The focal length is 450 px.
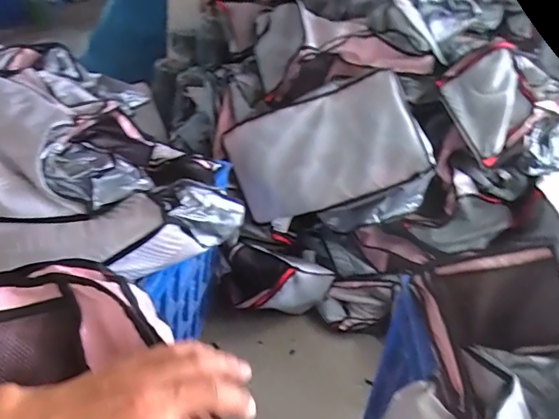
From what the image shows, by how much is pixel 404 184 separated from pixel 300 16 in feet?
2.26

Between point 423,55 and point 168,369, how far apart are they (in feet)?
4.49

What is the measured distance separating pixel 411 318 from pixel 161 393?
0.57m

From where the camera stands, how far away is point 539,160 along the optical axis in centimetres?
143.6

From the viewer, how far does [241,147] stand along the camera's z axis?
1393mm

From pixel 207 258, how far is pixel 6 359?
89.2 cm

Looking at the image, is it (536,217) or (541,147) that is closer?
(536,217)

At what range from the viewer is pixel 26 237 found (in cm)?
74.1

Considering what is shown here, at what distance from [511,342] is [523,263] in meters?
0.13

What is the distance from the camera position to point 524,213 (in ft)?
4.38

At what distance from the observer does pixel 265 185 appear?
4.496ft

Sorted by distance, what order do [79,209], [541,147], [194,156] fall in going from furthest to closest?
[541,147] → [194,156] → [79,209]

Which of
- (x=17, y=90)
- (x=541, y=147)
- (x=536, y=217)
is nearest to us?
(x=17, y=90)

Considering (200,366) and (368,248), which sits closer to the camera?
(200,366)

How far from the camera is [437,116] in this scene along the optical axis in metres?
1.61

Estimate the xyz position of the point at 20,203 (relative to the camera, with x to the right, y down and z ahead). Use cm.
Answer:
(-42.4, -1.0, 73.2)

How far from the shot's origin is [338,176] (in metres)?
1.33

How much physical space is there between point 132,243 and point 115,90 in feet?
2.56

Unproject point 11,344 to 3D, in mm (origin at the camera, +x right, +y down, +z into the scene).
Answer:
(-226, 114, 378)

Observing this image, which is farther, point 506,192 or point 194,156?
point 506,192

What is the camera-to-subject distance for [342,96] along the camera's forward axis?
1.41 m

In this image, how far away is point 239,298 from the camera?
1.31 m

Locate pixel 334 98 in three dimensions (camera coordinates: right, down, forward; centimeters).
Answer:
(17.4, -35.1, 141.8)
